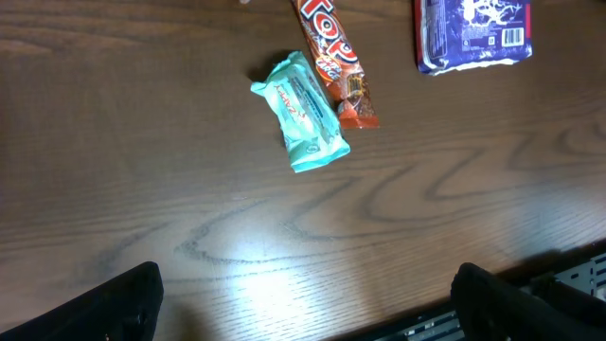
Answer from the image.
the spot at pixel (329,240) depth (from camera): 0.379 m
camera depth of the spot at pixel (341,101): 0.340 m
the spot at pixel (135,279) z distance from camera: 0.087 m
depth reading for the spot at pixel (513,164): 0.442 m
